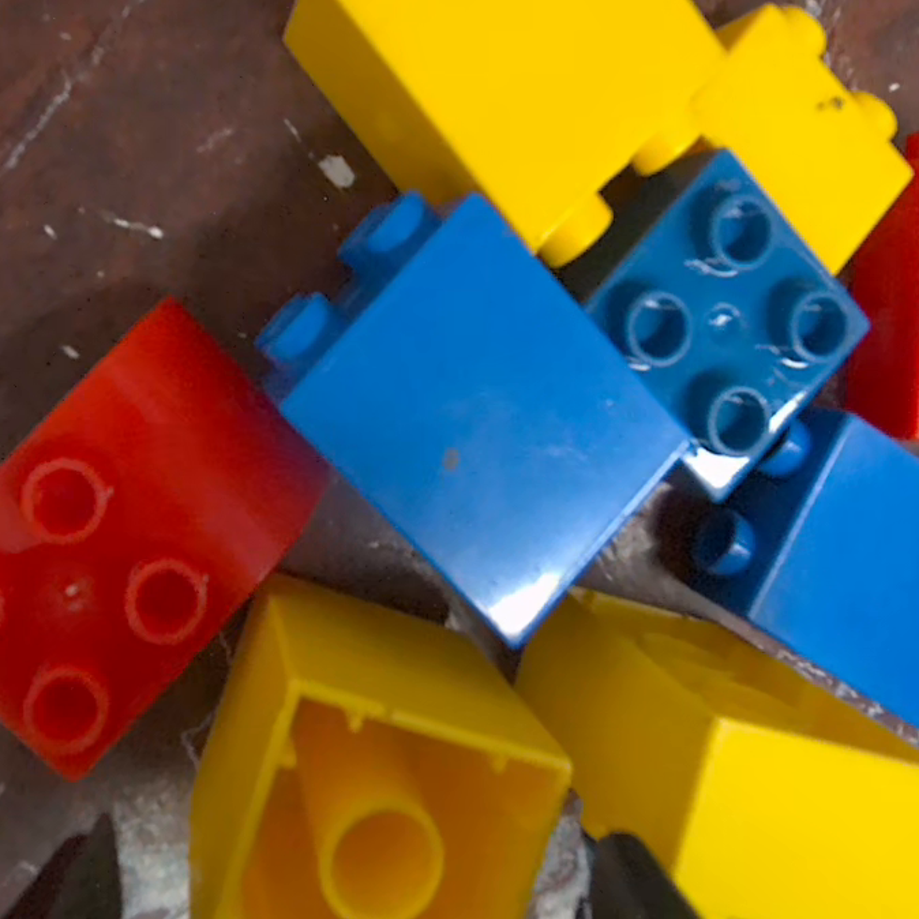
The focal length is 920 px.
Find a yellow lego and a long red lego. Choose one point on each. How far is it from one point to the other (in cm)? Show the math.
Yellow lego: pixel (807, 132), depth ≈ 12.5 cm
Long red lego: pixel (134, 518), depth ≈ 10.7 cm
Gap in the image plane ≈ 9.9 cm
Depth gap = 12.5 - 10.7 = 1.8 cm
Distance = √(gap in the image plane² + depth gap²) = √(9.9² + 1.8²) = 10.1 cm
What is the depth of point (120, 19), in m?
0.124
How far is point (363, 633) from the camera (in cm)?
11.5
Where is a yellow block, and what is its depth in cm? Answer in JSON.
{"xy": [379, 786], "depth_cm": 9.6}
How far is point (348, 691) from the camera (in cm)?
9.3
